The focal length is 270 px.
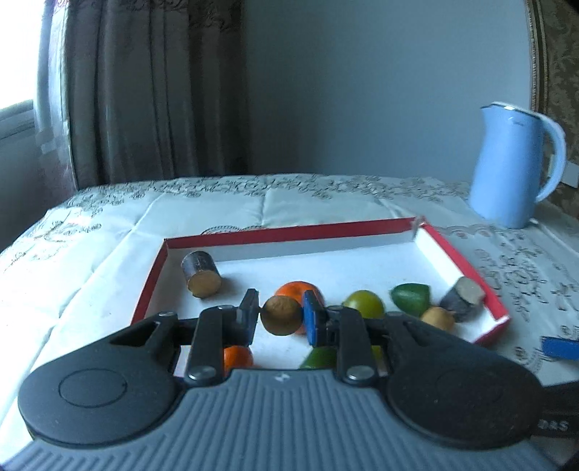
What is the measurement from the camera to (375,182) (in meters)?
0.56

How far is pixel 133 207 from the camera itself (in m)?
0.43

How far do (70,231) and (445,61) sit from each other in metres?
1.26

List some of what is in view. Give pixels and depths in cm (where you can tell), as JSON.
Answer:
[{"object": "small brown round fruit", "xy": [280, 313], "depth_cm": 13.7}, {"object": "orange mandarin", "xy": [295, 290]}, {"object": "red cardboard tray", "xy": [289, 233], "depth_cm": 30.4}, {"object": "small tan fruit", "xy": [436, 318]}, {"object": "yellow-green round fruit", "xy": [363, 302], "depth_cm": 20.4}]

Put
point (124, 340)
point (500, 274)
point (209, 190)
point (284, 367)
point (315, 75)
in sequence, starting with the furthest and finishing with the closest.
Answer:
1. point (315, 75)
2. point (209, 190)
3. point (500, 274)
4. point (284, 367)
5. point (124, 340)

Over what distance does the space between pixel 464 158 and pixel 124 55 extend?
49.55 inches

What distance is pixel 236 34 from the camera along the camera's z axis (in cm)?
98.4

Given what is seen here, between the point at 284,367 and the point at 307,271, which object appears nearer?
the point at 284,367

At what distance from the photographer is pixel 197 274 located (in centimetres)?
23.3

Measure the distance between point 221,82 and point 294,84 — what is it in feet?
1.04

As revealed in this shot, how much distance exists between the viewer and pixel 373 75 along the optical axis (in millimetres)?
912

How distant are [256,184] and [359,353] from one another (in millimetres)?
471

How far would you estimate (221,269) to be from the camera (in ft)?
0.94

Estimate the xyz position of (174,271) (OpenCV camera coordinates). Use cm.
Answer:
(-11.9, 4.5, 27.8)

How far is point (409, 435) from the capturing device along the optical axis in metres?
0.04

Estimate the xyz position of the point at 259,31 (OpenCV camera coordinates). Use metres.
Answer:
(-0.104, -0.900, 0.975)

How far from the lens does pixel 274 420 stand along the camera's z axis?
4.6 centimetres

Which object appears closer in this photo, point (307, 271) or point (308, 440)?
point (308, 440)
